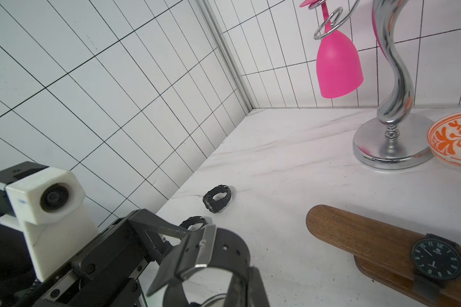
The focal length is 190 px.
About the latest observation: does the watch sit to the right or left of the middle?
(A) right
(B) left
A
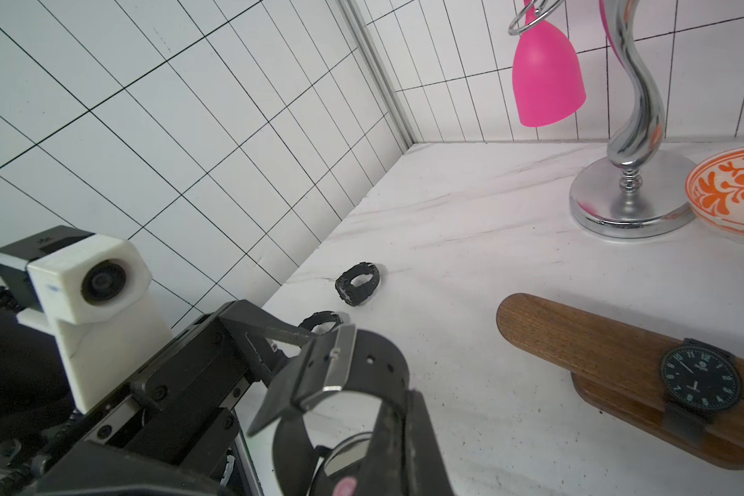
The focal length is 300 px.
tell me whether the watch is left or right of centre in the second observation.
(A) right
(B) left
A
